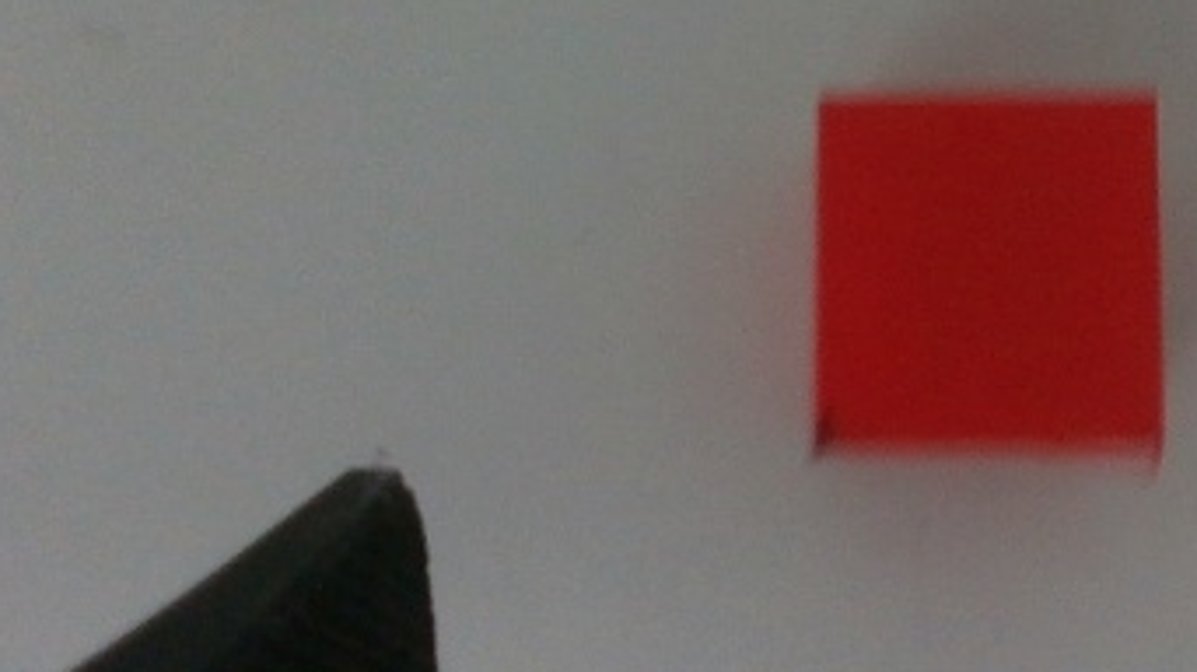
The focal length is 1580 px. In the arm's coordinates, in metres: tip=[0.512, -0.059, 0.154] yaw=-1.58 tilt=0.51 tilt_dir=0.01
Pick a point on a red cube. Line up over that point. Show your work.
Red cube: at (992, 278)
Spot straight below the gripper: (879, 497)
Gap right in the picture ≈ 0.015 m
Gap up in the picture ≈ 0.033 m
Picture right, in the arm's axes = (cos(yaw), sin(yaw)) = (cos(-1.58), sin(-1.58)) = (-0.009, -1.000)
Picture up, in the arm's axes = (-sin(yaw), cos(yaw)) = (1.000, -0.009)
Move = gap right · picture right + gap up · picture up = 0.015 · (-0.009, -1.000) + 0.033 · (1.000, -0.009) = (0.033, -0.015) m
Target = tip + move = (0.512, -0.059) + (0.033, -0.015) = (0.545, -0.074) m
Distance to move = √(0.033² + (-0.015)²) = 0.036 m
Lined up already (within 0.02 m)? 0.036 ≥ 0.02, so no
